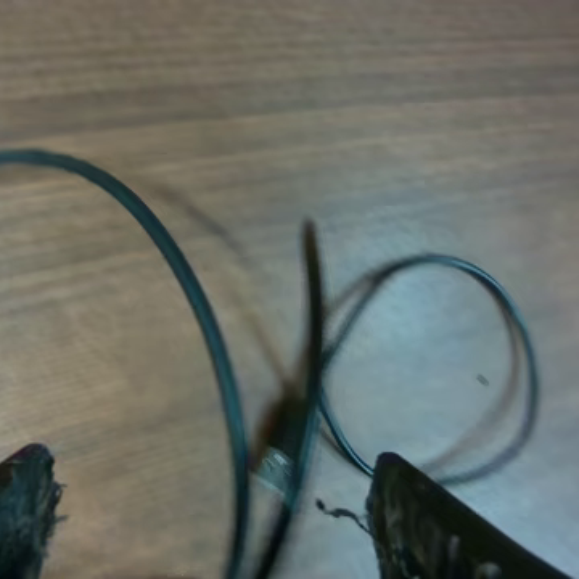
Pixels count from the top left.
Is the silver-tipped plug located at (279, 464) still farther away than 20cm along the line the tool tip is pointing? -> No
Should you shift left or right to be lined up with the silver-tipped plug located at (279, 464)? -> Going by the photo, right.
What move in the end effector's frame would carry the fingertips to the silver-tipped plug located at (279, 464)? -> Move 2.3cm right, 7.0cm down and 7.4cm forward.
